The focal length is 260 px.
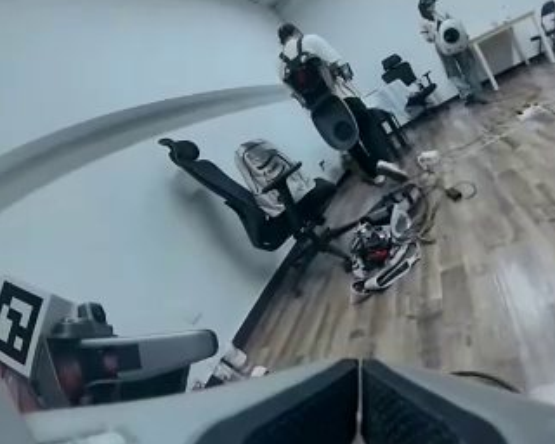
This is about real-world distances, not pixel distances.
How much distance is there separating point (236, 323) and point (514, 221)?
1.599 m

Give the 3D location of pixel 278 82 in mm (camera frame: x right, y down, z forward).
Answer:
(-61, -1746, 3169)

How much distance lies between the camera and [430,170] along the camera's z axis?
1784 mm

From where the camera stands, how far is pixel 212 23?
8.765 ft

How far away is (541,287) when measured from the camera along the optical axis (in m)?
0.482

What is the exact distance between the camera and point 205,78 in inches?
89.26

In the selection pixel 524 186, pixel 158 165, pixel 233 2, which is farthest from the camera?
pixel 233 2

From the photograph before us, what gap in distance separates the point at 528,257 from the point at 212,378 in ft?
4.793

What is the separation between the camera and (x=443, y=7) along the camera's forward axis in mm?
2905

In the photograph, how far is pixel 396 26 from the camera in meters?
3.443

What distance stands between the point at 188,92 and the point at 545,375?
2.571 m

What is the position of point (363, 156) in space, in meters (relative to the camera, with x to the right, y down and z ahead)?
(0.748, -0.599, 2.243)

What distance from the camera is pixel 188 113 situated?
2.051 metres

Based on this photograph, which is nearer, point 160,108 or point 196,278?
point 196,278

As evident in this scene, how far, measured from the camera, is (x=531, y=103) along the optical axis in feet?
4.799

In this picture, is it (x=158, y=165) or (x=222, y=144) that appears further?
(x=222, y=144)

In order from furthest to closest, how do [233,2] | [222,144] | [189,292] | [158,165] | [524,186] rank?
[233,2] > [222,144] > [158,165] > [189,292] > [524,186]

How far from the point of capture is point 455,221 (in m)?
1.055

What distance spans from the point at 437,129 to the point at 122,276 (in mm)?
3324

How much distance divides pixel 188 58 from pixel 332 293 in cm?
229.3

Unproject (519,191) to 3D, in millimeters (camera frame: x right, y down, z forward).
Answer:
(1069, -156, 849)

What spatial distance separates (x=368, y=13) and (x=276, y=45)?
1676 millimetres
